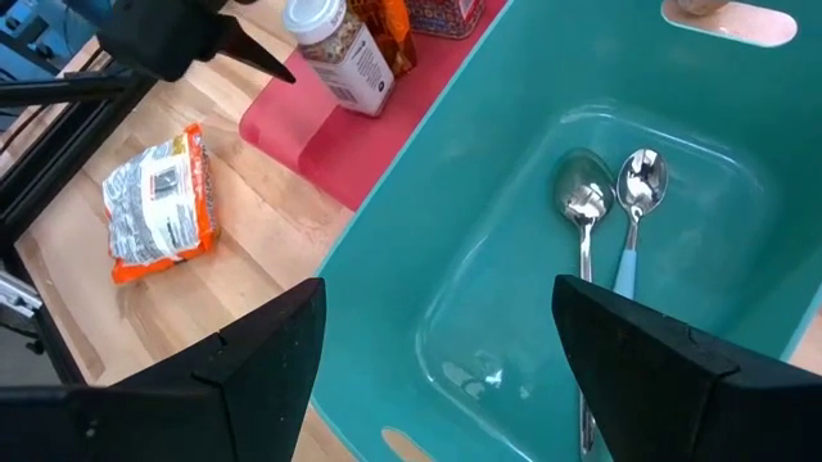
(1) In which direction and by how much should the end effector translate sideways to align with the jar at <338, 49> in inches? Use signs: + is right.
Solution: -2.5
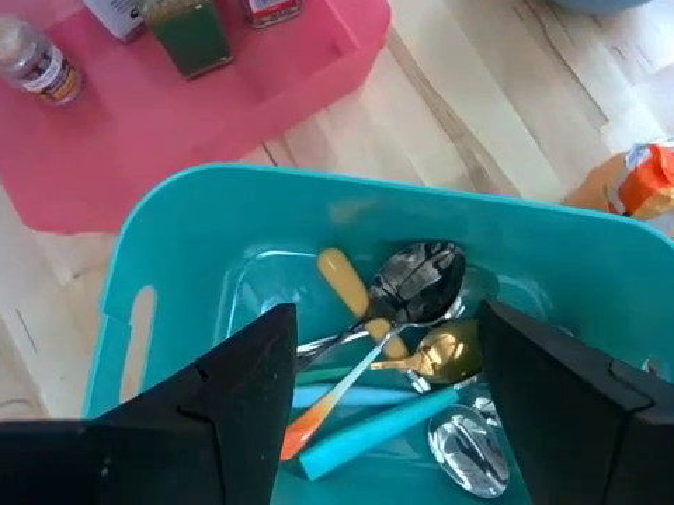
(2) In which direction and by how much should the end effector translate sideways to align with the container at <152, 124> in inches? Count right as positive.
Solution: -6.3
